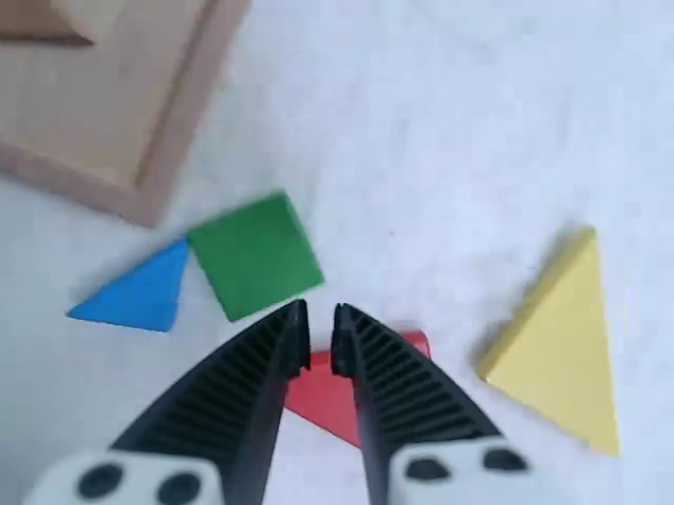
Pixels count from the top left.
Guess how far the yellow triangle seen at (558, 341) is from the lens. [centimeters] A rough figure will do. 17
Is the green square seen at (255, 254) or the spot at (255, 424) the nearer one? spot at (255, 424)
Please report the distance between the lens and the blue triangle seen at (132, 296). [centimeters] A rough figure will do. 16
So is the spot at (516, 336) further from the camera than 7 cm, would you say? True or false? true
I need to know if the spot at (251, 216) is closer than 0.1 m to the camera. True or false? false
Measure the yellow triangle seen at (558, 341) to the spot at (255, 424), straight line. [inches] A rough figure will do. 5
